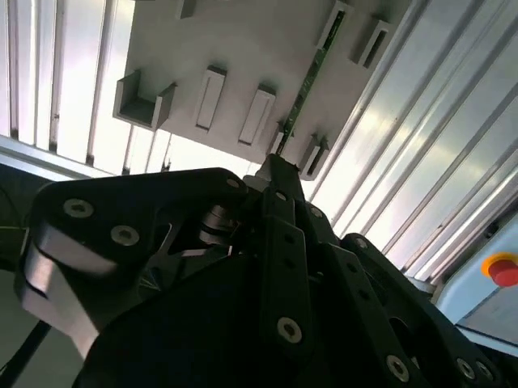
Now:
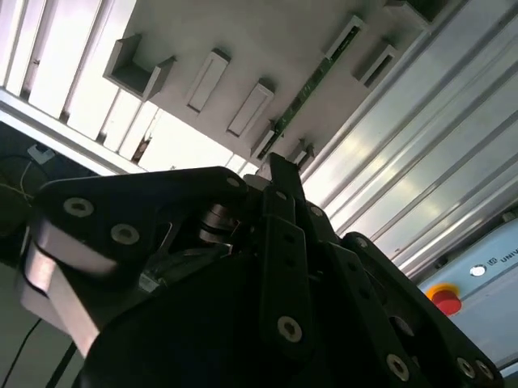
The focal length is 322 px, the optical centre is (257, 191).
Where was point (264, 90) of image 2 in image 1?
[265, 94]
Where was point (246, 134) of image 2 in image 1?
[258, 141]
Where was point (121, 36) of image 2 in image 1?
[122, 76]
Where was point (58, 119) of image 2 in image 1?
[85, 163]
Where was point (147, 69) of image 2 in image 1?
[153, 100]
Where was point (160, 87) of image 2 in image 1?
[167, 114]
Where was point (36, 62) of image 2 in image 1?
[57, 116]
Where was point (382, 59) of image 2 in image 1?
[376, 36]
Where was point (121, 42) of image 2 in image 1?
[122, 81]
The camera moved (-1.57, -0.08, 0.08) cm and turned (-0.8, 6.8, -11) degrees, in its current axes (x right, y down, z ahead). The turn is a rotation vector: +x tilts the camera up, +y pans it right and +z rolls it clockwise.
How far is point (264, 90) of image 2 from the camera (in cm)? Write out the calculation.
Same point in image 1: (265, 94)
Lens distortion: small
Without the rotation = (265, 94) rotated by (0.8, -6.8, 11) degrees = (246, 89)
Parallax in x = 246 − 264 = -18 px
Pixels from centre = 246 − 257 = -11 px
Depth = (focal length × move right − pixels from centre × move ahead) / parallax = (322 × (-1.57) − (-11) × 0.08) / (-18) = (-505.54 − (-0.88)) / (-18) = -504.66 / (-18) = 28.0 cm
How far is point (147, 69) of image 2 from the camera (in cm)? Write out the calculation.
Same point in image 1: (153, 100)
Lens distortion: small
Without the rotation = (153, 100) rotated by (0.8, -6.8, 11) degrees = (130, 68)
Parallax in x = 130 − 147 = -17 px
Pixels from centre = 130 − 257 = -127 px
Depth = (focal length × move right − pixels from centre × move ahead) / parallax = (322 × (-1.57) − (-127) × 0.08) / (-17) = (-505.54 − (-10.16)) / (-17) = -495.38 / (-17) = 29.1 cm
